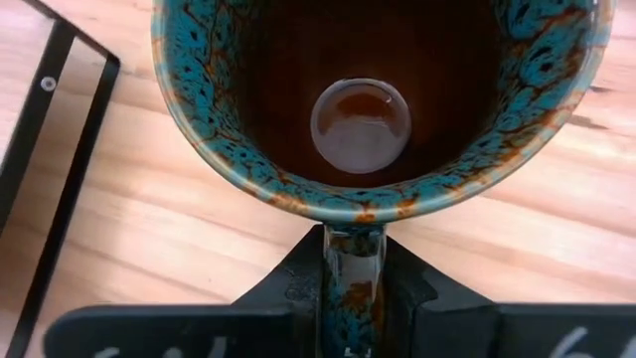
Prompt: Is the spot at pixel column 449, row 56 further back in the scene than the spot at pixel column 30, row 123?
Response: Nope

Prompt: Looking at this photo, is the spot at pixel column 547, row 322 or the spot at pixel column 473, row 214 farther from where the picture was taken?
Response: The spot at pixel column 473, row 214

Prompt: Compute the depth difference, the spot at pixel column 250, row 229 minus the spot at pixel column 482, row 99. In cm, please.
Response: ~9.1 cm

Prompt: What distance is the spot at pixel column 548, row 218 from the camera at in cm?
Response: ~16.4 cm

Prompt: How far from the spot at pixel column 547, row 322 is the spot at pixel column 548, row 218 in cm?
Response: ~16.0 cm

